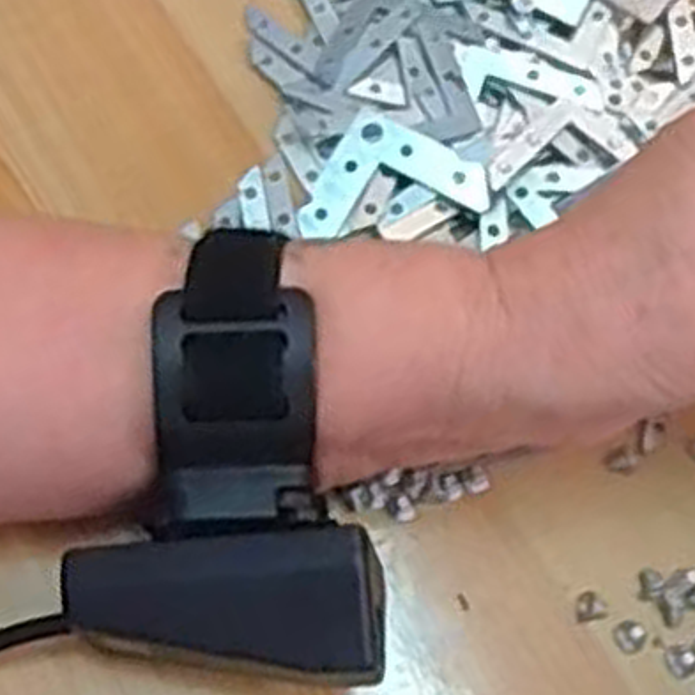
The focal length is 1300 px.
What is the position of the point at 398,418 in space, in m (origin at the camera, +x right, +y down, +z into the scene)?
(0.011, 0.015, 0.292)

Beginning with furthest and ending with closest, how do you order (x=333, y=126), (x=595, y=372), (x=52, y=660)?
1. (x=333, y=126)
2. (x=52, y=660)
3. (x=595, y=372)

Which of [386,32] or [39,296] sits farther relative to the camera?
[386,32]

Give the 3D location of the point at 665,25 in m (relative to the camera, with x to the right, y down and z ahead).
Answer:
(0.100, -0.101, 0.405)

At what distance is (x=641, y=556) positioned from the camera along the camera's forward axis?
1.146 feet

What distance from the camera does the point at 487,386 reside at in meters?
0.286

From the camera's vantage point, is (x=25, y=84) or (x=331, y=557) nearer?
(x=331, y=557)

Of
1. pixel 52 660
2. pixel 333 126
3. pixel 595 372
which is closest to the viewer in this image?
pixel 595 372

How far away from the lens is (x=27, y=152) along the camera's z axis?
1.225ft

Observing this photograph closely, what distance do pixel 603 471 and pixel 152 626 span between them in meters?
0.130

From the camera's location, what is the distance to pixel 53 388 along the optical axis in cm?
28.4

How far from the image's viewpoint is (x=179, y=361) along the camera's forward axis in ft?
0.931

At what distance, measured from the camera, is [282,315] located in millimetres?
285

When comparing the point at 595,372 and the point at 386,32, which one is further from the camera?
the point at 386,32

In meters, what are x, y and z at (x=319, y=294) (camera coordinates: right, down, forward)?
(-0.006, -0.012, 0.290)

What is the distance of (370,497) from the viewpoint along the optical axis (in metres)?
0.344

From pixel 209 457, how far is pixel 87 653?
2.75 inches

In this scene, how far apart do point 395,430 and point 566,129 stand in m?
0.124

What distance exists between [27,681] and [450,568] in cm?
10.8

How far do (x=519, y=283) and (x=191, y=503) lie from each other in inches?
3.44

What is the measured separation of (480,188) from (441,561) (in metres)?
0.102

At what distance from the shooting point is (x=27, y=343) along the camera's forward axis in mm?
284

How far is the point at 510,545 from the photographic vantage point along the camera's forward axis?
0.347 meters
